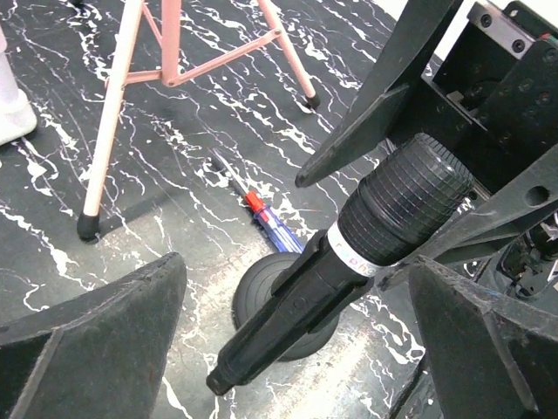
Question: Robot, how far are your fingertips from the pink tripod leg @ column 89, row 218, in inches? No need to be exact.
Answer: 12

